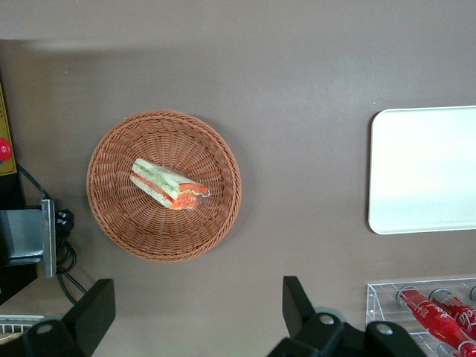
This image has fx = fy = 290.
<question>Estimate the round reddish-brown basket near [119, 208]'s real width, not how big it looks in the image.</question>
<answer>29 cm</answer>
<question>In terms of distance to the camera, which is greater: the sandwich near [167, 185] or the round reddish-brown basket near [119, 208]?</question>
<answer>The round reddish-brown basket</answer>
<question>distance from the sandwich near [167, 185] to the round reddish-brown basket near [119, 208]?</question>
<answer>17 cm</answer>
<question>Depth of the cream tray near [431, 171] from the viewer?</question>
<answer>61 cm</answer>
